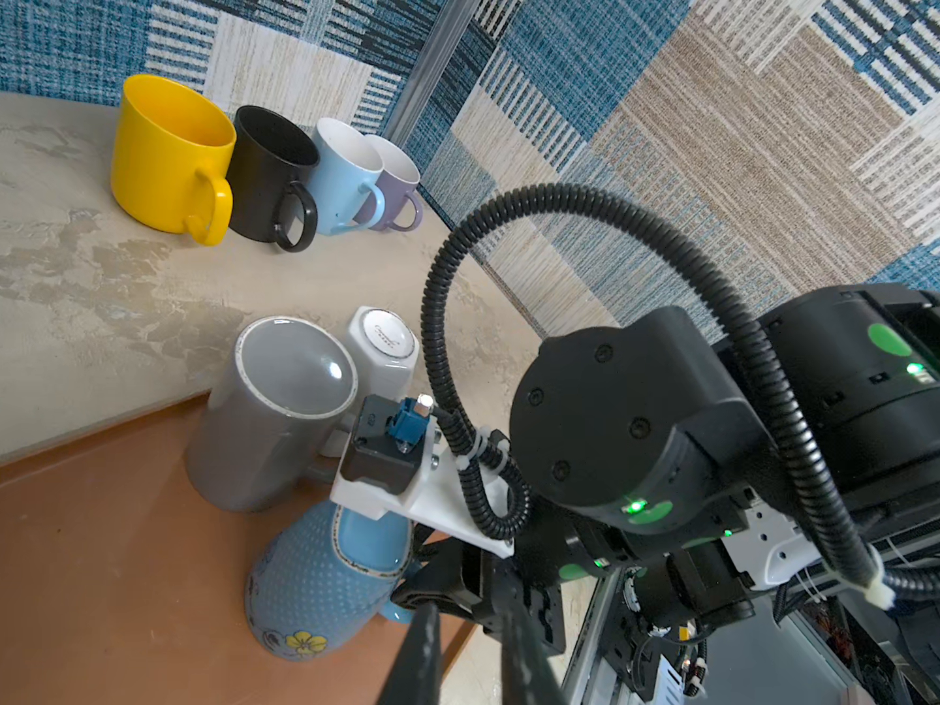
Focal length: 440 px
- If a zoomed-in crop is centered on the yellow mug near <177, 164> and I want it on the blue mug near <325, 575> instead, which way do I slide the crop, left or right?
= right
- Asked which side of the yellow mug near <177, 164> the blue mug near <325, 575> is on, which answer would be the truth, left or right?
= right
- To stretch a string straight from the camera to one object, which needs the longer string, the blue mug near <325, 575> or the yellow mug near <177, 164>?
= the yellow mug
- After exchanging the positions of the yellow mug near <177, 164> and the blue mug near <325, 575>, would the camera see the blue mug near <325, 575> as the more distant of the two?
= yes
